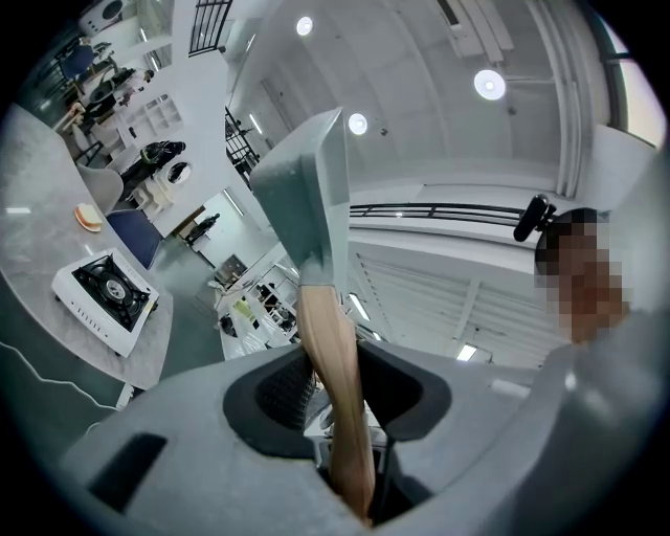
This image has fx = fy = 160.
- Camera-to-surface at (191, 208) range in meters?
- Roughly 2.59m
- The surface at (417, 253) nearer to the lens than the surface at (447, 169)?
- Yes
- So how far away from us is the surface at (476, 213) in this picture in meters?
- Roughly 1.59m
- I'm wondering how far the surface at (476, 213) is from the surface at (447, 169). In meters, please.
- Roughly 1.94m
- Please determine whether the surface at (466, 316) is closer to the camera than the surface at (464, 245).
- No
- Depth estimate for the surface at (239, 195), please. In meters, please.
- Roughly 3.91m
